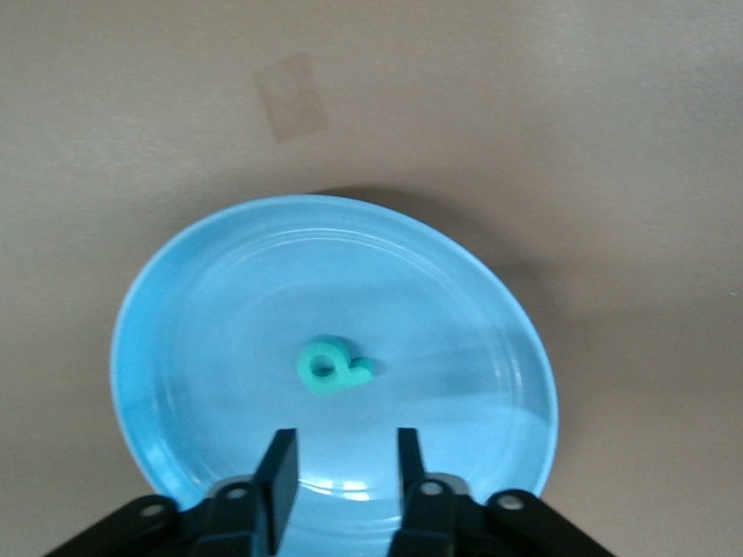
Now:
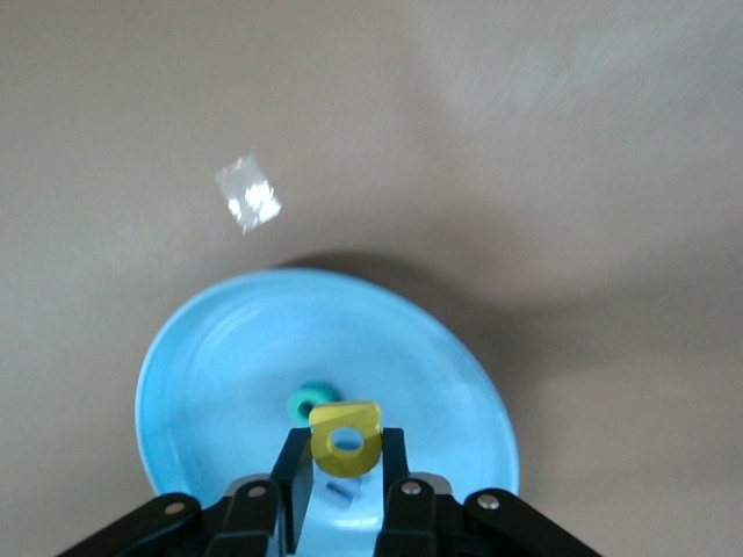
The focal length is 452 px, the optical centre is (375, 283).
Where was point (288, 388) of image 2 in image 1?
[300, 338]
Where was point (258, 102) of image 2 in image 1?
out of view
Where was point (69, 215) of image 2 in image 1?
[52, 94]
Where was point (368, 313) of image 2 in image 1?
[412, 260]
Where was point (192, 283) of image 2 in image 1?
[199, 200]
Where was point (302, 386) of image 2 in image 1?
[316, 339]
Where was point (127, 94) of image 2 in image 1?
out of view
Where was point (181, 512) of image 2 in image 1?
on the gripper
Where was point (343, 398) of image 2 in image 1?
[362, 356]
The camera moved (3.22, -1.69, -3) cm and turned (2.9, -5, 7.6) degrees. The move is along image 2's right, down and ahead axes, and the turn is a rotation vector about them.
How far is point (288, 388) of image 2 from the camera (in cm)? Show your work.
Match in image 1: (300, 338)
Lens distortion: small
With the camera's turn undone = (300, 338) rotated by (-2.9, 5, -7.6) degrees = (349, 368)
Shift in x = 349 − 288 = 61 px
Pixels from centre = 349 − 375 = -26 px
Depth = (focal length × move right − pixels from centre × move ahead) / shift = (452 × 3.22 − (-26) × (-3)) / 61 = (1455.44 − 78) / 61 = 1377.44 / 61 = 22.6 cm
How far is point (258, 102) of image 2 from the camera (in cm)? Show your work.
Match in image 1: out of view, so can't triangulate
Depth by eye ≈ 20.1 cm
